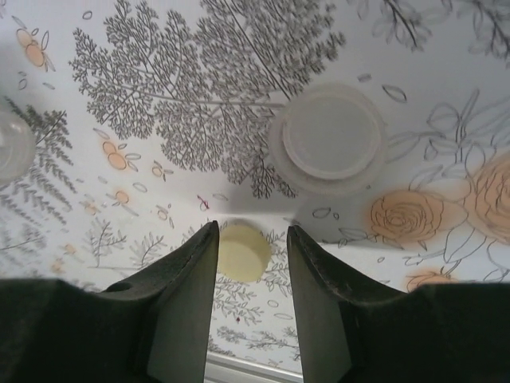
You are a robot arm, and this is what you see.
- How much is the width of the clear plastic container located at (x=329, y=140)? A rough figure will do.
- 0.04 m
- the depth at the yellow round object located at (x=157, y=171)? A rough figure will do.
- 0.16 m
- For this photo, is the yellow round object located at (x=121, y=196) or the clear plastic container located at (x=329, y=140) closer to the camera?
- the clear plastic container
